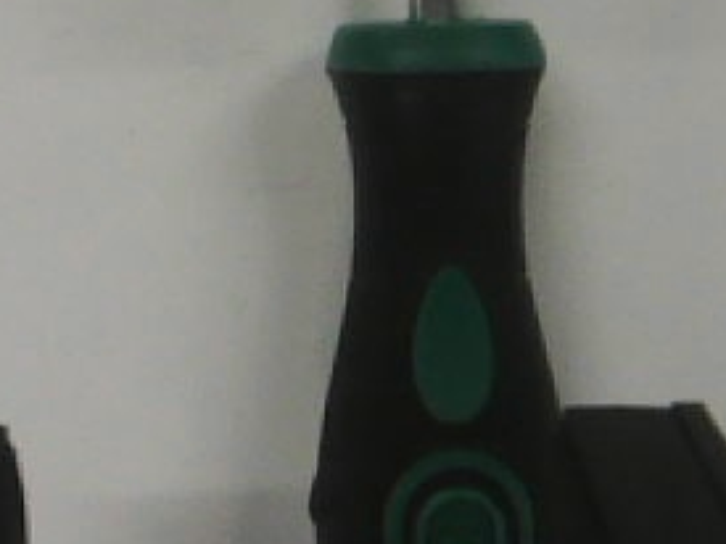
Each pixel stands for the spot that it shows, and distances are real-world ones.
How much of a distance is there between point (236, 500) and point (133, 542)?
1.6 cm

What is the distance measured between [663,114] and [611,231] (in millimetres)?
18

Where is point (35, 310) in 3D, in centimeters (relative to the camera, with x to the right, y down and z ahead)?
(-4.6, 0.5, 18.3)

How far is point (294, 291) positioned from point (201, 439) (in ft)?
0.083

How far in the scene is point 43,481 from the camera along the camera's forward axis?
0.189 m

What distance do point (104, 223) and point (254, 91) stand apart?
0.092 ft

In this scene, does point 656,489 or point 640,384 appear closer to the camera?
point 656,489

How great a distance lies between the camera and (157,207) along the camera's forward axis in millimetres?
181

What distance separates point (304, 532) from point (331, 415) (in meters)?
0.036

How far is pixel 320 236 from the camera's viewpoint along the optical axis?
0.183 meters

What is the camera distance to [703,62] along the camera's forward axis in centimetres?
18.0

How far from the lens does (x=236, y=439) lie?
0.617ft

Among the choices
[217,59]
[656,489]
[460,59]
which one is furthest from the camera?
[217,59]

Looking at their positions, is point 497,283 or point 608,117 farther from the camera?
point 608,117

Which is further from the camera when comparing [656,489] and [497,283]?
[497,283]

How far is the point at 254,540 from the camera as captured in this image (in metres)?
0.191

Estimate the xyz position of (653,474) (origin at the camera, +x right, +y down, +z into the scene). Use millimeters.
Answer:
(21, 15, 100)

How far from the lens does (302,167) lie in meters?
0.181

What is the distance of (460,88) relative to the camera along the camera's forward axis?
0.148 m

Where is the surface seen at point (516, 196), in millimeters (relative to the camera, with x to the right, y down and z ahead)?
(18, -9, 157)

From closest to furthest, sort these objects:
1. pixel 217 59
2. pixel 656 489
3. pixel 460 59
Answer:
pixel 656 489
pixel 460 59
pixel 217 59

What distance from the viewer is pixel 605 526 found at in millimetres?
95

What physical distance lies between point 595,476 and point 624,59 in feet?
0.306
